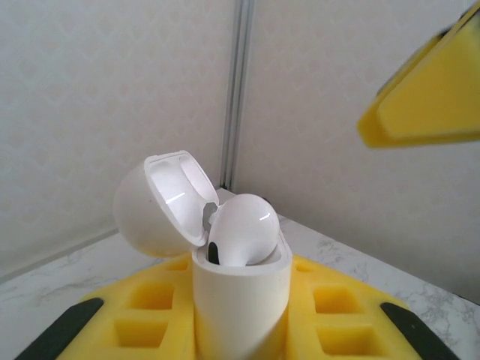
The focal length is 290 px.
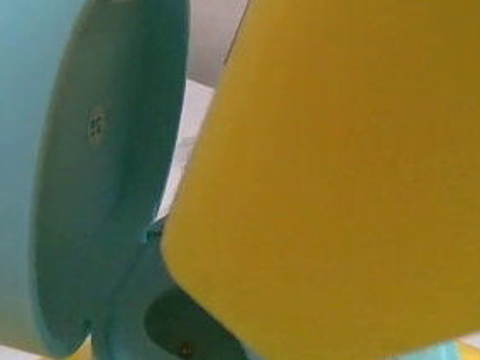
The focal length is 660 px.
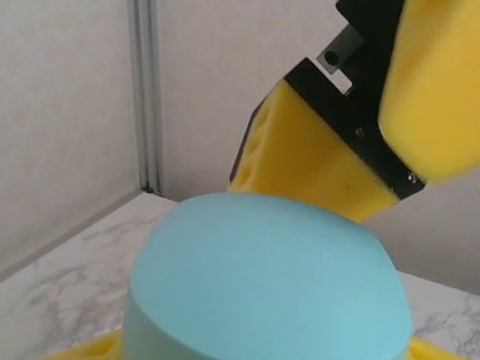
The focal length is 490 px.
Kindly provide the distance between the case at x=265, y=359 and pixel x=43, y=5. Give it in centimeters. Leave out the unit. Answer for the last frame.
70.3

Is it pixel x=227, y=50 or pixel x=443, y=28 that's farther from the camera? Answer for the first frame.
pixel x=227, y=50

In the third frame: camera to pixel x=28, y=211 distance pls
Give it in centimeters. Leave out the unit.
71.8

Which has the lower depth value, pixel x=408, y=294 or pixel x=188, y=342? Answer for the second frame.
pixel x=408, y=294

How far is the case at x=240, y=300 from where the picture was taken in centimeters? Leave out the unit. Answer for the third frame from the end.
5.4

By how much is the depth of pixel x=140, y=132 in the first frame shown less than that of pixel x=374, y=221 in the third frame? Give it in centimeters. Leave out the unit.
13.6

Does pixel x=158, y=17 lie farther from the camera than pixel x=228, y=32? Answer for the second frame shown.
No

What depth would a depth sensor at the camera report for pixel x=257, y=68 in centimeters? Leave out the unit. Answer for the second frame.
3.7

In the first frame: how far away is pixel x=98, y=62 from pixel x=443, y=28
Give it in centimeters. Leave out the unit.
63.1

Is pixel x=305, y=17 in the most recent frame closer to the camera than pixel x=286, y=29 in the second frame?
No

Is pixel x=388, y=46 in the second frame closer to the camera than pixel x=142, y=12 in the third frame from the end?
Yes

